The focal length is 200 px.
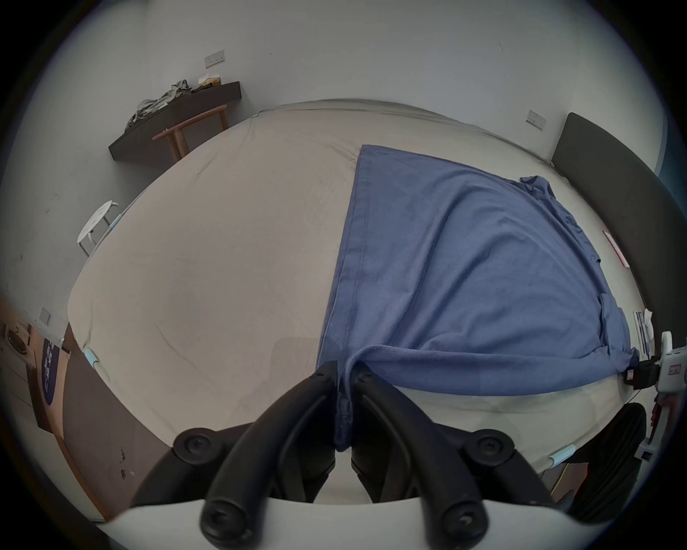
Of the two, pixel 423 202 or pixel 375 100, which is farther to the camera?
pixel 375 100

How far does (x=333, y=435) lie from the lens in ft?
0.276

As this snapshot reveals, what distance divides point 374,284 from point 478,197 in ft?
0.974

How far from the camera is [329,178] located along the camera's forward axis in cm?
32.2

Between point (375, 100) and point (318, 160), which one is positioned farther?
point (375, 100)

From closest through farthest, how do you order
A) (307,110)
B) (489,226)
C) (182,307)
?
(182,307), (489,226), (307,110)

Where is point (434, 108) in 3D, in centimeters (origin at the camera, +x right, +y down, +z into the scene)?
(55.1, -102.5, 88.3)

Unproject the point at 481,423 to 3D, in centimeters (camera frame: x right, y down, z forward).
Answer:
(11.8, 12.7, 11.8)

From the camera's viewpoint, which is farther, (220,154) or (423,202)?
(220,154)

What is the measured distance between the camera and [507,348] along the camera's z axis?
0.500ft

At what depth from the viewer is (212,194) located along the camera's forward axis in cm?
30.8

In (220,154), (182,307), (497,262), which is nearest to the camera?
(182,307)

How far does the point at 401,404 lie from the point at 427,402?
0.095 metres

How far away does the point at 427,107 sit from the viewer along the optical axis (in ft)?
2.918

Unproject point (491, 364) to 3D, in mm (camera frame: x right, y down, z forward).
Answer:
(124, 74, 131)

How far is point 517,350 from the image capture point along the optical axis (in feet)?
0.494

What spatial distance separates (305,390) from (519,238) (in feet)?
1.208

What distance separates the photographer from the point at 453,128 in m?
0.695

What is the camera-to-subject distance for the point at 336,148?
1.343 feet

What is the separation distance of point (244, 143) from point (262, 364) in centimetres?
61.1

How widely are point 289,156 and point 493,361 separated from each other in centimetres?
48.9

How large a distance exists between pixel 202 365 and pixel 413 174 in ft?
1.391

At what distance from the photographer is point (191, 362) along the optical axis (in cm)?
14.8
